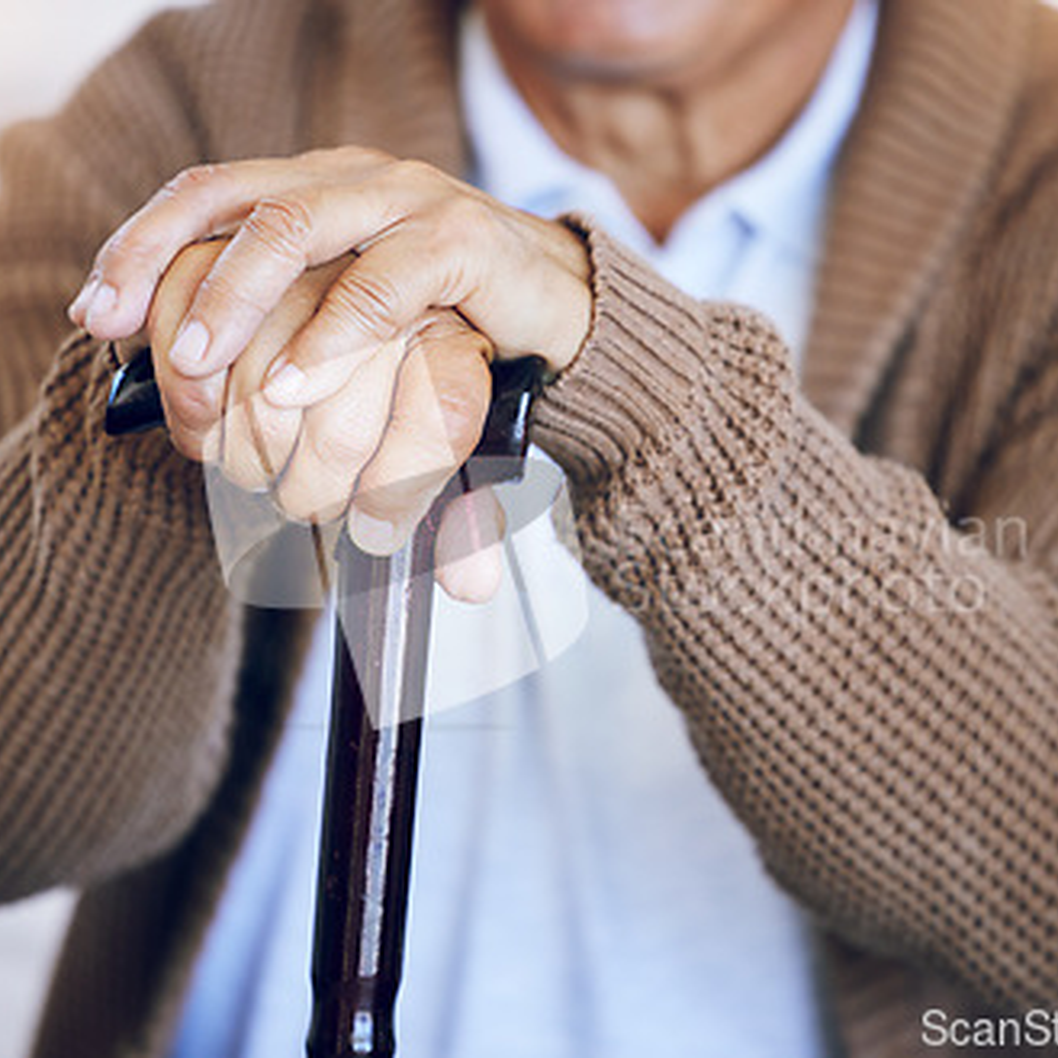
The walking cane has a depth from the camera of 654 mm.
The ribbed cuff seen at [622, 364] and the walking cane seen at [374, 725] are 144 mm apart.
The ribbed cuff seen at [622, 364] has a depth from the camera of 720 mm.
